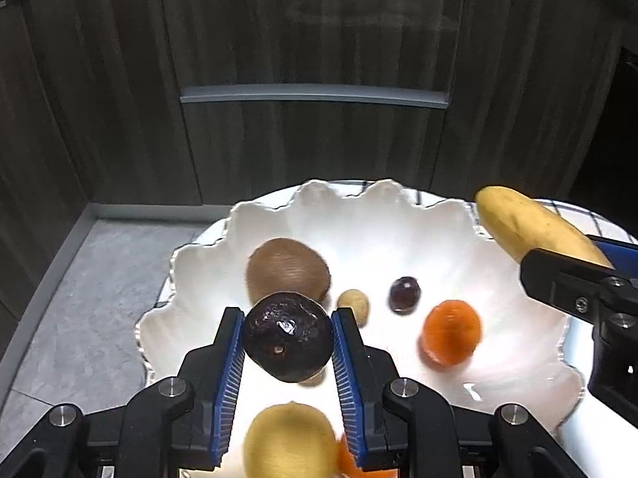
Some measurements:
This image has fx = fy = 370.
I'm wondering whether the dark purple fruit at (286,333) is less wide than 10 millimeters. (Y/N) N
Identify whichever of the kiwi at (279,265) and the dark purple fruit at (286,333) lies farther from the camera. The kiwi
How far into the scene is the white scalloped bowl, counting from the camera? Around 314 millimeters
